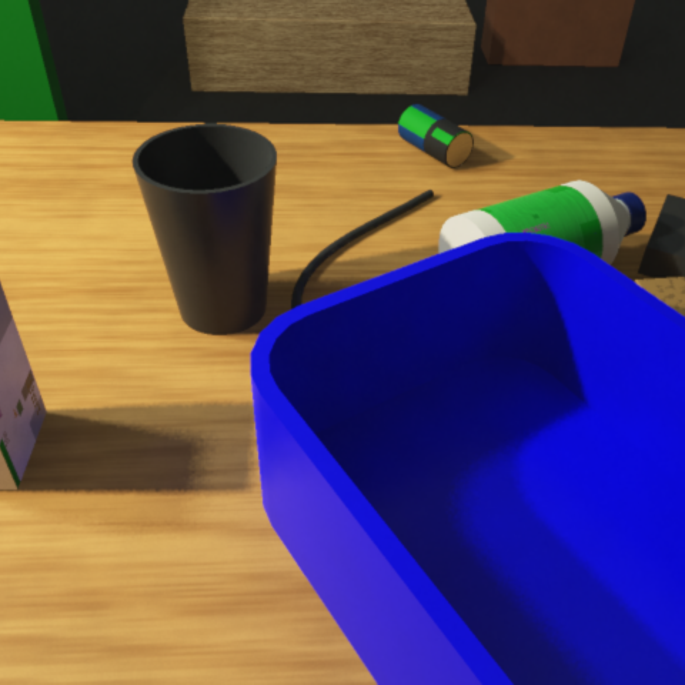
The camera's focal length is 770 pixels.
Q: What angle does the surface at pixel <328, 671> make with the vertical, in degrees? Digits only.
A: 90
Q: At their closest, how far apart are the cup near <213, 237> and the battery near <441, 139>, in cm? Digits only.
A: 21.2
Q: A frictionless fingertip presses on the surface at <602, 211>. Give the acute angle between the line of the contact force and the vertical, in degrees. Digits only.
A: 36
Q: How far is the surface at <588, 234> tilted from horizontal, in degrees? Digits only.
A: 56
